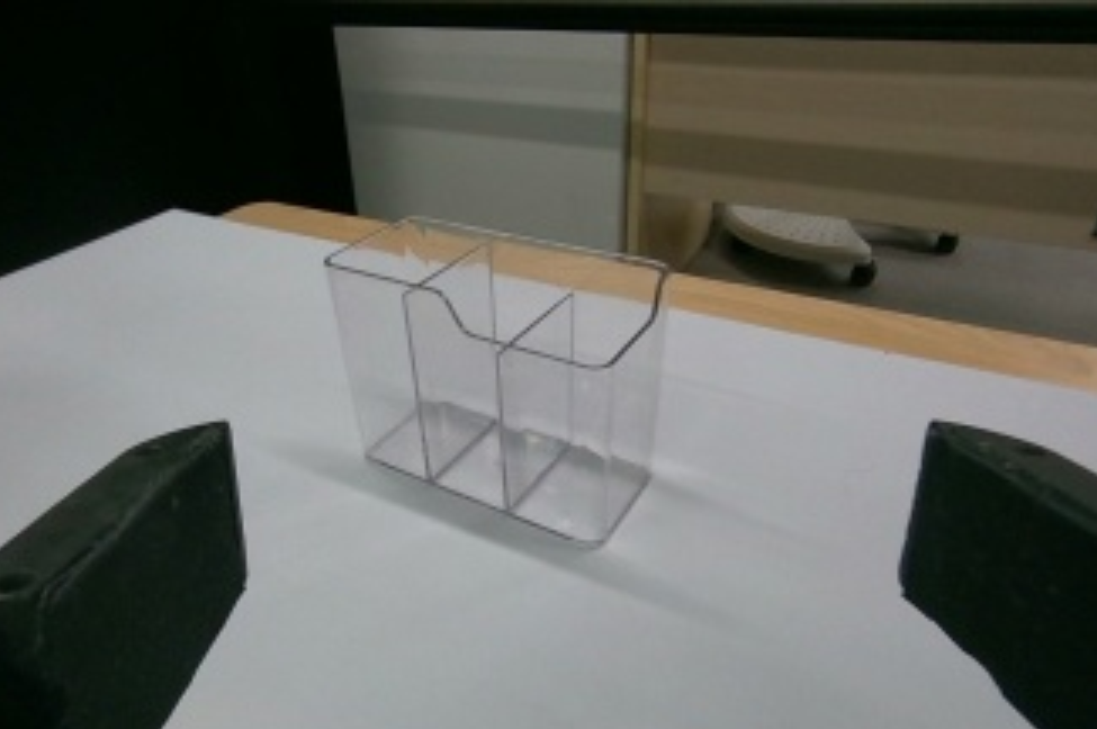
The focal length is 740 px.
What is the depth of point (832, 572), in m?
0.277
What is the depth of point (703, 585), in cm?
27.5
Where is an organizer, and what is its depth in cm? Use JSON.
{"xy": [551, 423], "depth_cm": 26.8}
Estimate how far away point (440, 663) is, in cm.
25.2
